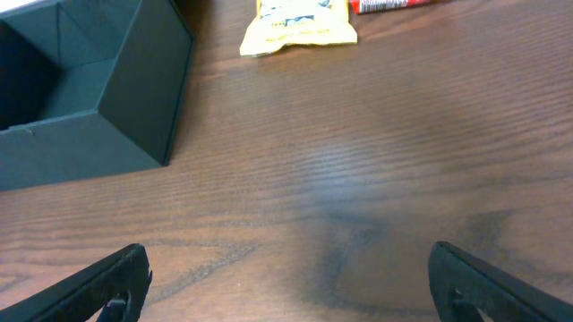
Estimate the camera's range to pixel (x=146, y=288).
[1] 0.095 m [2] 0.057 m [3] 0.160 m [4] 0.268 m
1
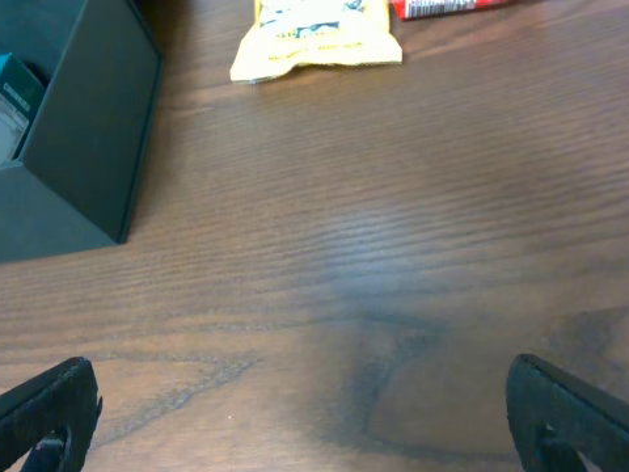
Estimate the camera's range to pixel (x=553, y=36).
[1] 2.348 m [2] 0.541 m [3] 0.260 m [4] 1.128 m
3
